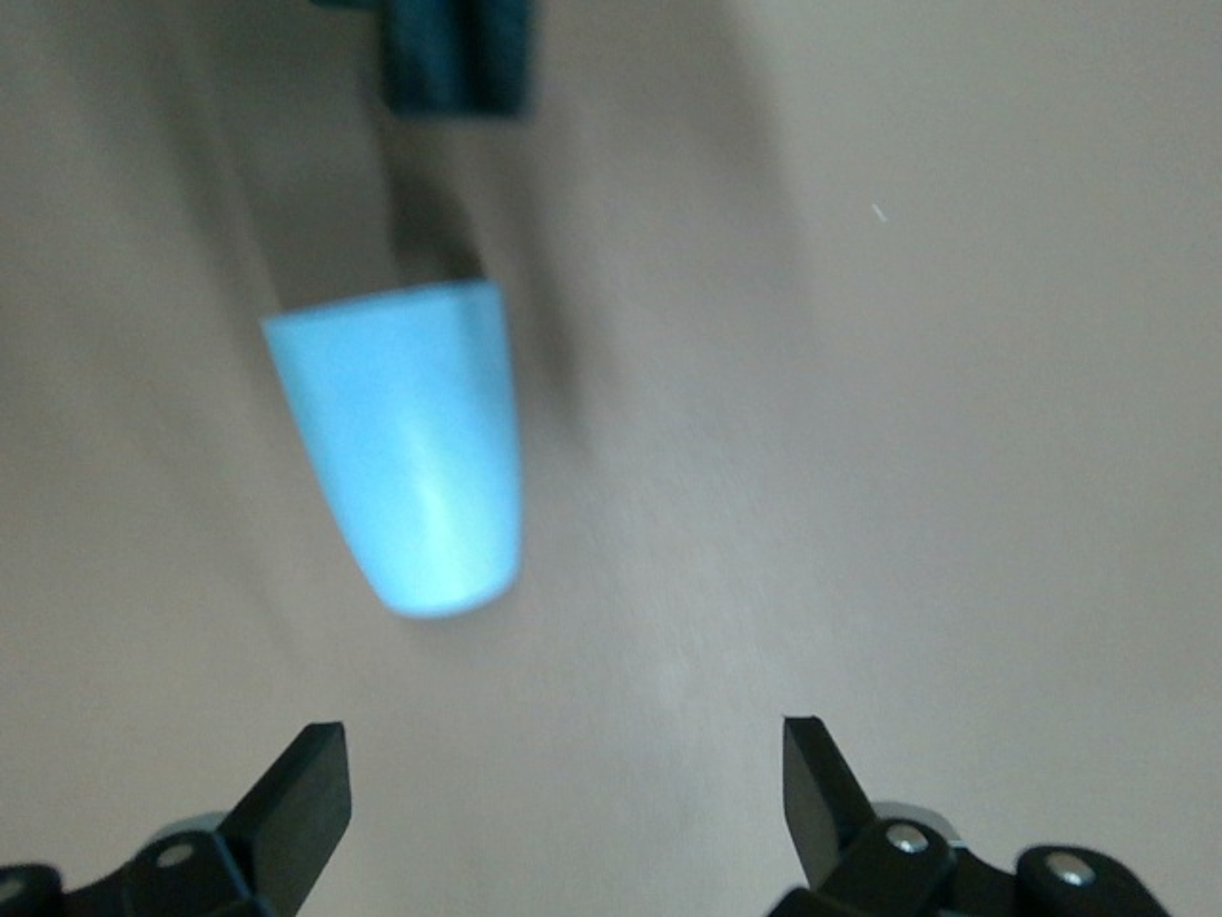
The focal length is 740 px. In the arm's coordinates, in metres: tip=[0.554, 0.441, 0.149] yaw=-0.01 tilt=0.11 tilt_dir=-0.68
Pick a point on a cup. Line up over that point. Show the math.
Cup: at (411, 447)
Where the gripper would land: (557, 546)
Offset right in the image ≈ -0.043 m
Offset up in the image ≈ 0.054 m
Image right, in the arm's axes = (cos(yaw), sin(yaw)) = (cos(-0.01), sin(-0.01)) = (1.000, -0.010)
Image up, in the arm's axes = (-sin(yaw), cos(yaw)) = (0.010, 1.000)
Move = offset right × image right + offset up × image up = -0.043 × (1.000, -0.010) + 0.054 × (0.010, 1.000) = (-0.042, 0.054) m
Goal = tip + move = (0.554, 0.441) + (-0.042, 0.054) = (0.512, 0.495) m
Length of the move = √((-0.042)² + 0.054²) = 0.068 m
Lined up to begin with (within 0.02 m)? 0.068 ≥ 0.02, so no
